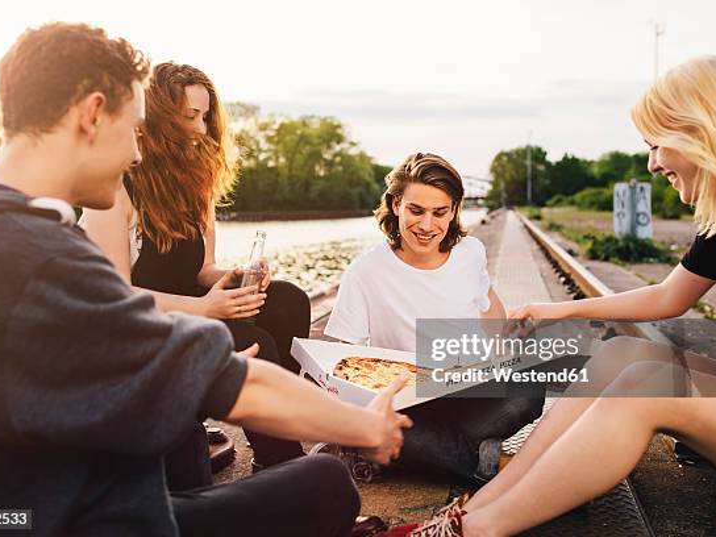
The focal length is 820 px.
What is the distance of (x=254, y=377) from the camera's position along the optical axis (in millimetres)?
1594

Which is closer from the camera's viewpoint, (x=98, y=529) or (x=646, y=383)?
(x=98, y=529)

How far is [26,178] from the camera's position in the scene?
1536mm

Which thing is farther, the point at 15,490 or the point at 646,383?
the point at 646,383

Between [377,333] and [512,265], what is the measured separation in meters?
11.4

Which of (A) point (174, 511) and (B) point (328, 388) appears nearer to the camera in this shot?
(A) point (174, 511)

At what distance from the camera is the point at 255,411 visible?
1.60m

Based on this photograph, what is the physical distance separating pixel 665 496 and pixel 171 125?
245 cm

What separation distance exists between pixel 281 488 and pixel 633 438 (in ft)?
3.57

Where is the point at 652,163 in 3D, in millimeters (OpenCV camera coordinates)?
(991, -352, 2787)

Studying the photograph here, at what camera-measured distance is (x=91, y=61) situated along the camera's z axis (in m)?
1.53

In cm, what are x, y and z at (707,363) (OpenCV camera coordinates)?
(121, 33, 288)

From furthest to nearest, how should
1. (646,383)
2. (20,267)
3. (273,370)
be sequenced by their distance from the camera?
(646,383) > (273,370) > (20,267)

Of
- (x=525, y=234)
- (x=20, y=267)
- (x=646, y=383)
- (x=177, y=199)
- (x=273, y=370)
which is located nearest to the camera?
(x=20, y=267)

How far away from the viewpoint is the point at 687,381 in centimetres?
256

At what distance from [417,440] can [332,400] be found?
1.61 metres

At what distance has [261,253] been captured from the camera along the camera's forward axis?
10.5 feet

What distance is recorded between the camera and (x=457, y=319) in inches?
145

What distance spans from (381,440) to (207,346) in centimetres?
54

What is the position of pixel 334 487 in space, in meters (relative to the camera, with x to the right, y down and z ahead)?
(-0.06, 0.53, 1.99)

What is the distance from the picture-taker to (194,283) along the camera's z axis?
3630mm

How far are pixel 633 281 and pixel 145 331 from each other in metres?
10.8

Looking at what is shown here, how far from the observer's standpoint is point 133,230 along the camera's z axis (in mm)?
3229
